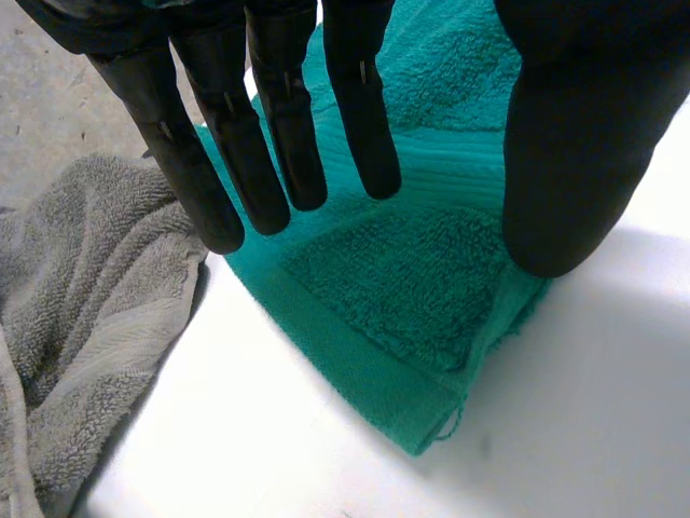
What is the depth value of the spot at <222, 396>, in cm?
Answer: 17.0 cm.
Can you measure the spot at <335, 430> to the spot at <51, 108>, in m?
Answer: 0.577 m.
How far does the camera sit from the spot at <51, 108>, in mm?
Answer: 511 mm.
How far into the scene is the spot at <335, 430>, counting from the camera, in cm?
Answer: 12.5 cm.
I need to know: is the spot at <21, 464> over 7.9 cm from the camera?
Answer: Yes.
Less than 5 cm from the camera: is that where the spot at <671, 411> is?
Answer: No.
